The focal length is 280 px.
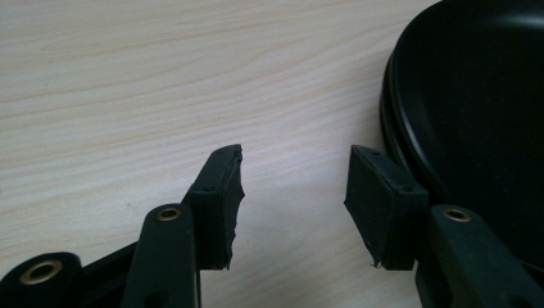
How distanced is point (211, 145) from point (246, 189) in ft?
0.120

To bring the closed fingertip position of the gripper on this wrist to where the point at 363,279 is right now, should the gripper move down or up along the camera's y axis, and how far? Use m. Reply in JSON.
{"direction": "down", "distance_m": 0.052}

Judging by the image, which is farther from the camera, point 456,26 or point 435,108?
point 456,26

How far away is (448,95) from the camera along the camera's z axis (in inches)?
6.54

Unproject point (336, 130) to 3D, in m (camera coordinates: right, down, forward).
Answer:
(0.041, -0.015, 0.178)

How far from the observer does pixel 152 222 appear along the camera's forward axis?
2.64 inches

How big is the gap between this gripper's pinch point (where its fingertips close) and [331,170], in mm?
55

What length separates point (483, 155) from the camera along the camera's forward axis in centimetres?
15.2

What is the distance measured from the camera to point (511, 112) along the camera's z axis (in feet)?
0.554

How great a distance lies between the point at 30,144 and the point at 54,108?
1.11 inches

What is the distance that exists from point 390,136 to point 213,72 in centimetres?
13.0

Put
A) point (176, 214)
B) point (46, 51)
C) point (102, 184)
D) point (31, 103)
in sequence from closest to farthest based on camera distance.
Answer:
point (176, 214) → point (102, 184) → point (31, 103) → point (46, 51)

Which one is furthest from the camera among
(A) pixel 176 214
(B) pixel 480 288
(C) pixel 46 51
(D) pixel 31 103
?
(C) pixel 46 51

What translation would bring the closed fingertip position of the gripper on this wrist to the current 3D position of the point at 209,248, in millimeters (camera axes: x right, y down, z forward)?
(-27, 19, -35)

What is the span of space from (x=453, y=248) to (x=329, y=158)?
11.1 centimetres

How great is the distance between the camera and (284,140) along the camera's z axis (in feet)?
0.566

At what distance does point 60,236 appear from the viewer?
13.8cm

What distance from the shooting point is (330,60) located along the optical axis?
212mm

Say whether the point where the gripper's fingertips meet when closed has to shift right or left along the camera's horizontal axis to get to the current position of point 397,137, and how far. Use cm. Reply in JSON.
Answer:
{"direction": "right", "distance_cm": 5.1}

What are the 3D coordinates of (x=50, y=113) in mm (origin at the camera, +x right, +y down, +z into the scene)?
(-143, -26, 178)

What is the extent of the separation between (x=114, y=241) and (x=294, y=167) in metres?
0.101

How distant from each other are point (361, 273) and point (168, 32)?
22.1 cm

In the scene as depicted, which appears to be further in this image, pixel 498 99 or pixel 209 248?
pixel 498 99

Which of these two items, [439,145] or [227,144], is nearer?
[439,145]

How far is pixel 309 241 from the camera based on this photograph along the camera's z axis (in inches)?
5.54

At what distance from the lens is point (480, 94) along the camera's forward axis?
172 mm

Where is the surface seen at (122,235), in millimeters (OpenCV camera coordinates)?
(-75, 41, 140)
